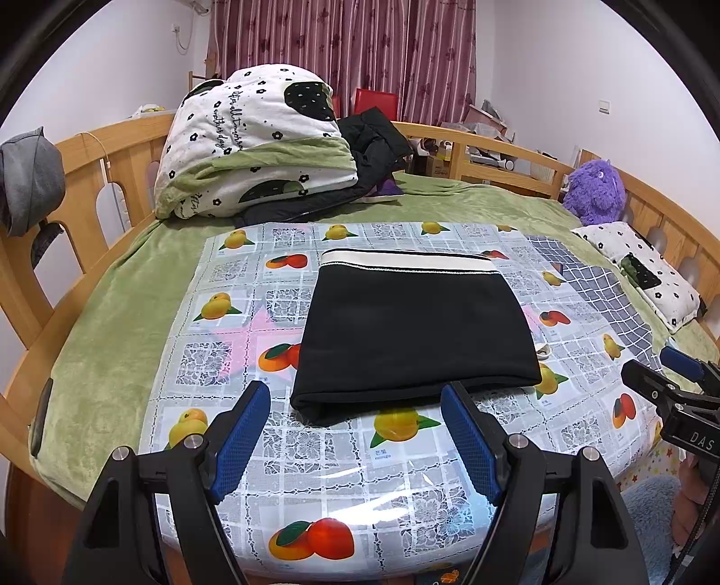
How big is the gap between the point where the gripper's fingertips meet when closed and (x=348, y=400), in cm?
16.3

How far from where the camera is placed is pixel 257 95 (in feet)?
1.728

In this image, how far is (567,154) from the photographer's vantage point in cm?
116.9

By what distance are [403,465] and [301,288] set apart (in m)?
0.333

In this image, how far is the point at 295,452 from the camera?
26.2 centimetres

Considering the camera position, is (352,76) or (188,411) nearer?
(188,411)

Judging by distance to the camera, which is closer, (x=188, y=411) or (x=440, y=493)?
(x=440, y=493)

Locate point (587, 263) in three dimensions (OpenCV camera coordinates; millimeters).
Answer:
(781, -166, 682)

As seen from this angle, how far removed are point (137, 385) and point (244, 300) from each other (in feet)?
0.760

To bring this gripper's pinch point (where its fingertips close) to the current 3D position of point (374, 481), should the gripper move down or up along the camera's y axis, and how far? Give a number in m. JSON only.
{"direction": "down", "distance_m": 0.136}

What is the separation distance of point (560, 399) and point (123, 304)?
2.622ft

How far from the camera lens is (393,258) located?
0.465 m

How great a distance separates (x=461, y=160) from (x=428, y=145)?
0.867 metres

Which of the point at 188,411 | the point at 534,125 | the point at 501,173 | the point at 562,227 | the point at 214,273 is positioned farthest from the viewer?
the point at 534,125

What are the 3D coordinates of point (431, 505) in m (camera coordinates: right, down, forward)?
(0.075, 0.193, 0.221)

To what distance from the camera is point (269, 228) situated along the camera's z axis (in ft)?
2.079

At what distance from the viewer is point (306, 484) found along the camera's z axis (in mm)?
236

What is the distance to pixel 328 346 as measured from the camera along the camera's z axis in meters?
0.339

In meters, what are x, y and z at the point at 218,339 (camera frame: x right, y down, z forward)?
(-0.206, 0.041, 0.378)

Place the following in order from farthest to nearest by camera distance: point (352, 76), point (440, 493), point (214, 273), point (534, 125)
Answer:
point (352, 76)
point (534, 125)
point (214, 273)
point (440, 493)

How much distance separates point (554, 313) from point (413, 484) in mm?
444

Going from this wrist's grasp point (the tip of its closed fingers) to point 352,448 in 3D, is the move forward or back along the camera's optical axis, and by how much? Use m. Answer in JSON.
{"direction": "forward", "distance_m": 0.141}

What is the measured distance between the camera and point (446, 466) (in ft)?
0.830

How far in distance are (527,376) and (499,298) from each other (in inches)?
5.53

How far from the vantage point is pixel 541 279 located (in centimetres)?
55.2

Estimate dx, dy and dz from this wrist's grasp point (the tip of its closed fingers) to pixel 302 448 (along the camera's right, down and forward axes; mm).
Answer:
(-57, 111, 136)

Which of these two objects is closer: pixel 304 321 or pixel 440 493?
pixel 440 493
